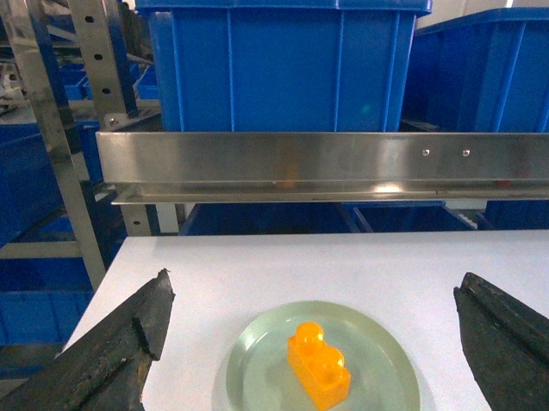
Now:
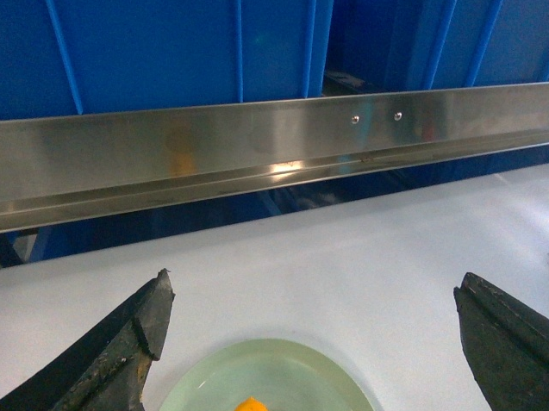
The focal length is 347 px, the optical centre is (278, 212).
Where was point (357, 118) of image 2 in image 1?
[427, 151]
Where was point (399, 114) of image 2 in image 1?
[467, 151]
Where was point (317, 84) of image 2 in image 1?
[394, 122]
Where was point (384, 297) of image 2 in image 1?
[442, 302]
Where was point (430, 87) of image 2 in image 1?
[497, 130]
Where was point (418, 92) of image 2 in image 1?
[484, 134]
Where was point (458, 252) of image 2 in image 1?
[529, 282]
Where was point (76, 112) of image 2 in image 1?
[230, 130]
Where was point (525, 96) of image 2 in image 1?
out of view
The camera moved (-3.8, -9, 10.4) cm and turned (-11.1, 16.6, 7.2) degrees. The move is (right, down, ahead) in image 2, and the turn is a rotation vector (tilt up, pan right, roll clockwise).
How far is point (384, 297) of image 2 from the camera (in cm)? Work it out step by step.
Match in image 1: (442, 302)
Lens distortion: small
Without the rotation = (442, 302) rotated by (11.1, -16.6, -7.2) degrees = (333, 215)
Parallax in y = 215 - 297 = -82 px
Pixels from centre = 215 - 212 = 3 px
Depth = (focal length · move down - pixels from centre · move ahead) / parallax = (347 · (-9) - 3 · 10.4) / (-82) = (-3123 - 31.2) / (-82) = -3154.2 / (-82) = 38.5 cm
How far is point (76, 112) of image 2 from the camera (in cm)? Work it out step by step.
Match in image 1: (230, 130)
Lens distortion: small
Without the rotation = (230, 130) rotated by (11.1, -16.6, -7.2) degrees = (95, 57)
Parallax in y = 57 - 112 = -55 px
Pixels from centre = 57 - 212 = -155 px
Depth = (focal length · move down - pixels from centre · move ahead) / parallax = (347 · (-9) - (-155) · 10.4) / (-55) = (-3123 - (-1612)) / (-55) = -1511 / (-55) = 27.5 cm
